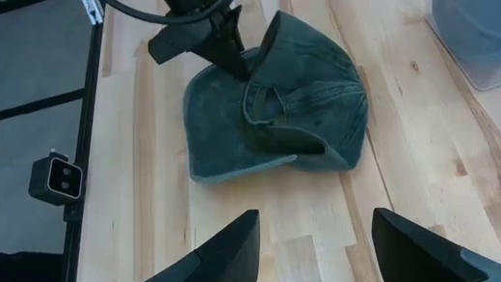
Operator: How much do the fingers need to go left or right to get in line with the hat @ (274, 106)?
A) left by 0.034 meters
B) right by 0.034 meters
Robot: A)
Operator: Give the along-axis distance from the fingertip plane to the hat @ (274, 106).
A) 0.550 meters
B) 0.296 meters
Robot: B)
